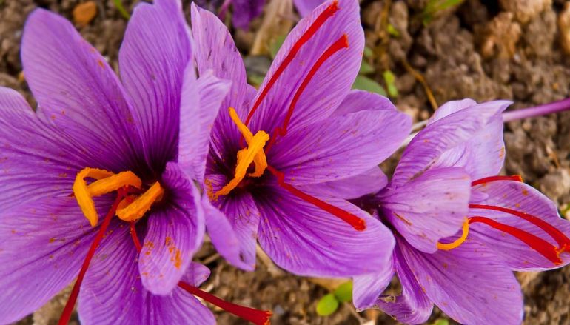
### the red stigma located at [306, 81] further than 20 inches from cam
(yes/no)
No

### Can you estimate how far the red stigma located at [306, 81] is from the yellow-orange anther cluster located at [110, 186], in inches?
2

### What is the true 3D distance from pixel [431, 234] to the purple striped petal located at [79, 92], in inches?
3

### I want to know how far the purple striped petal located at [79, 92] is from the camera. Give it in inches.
7

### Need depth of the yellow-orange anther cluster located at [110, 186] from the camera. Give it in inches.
7

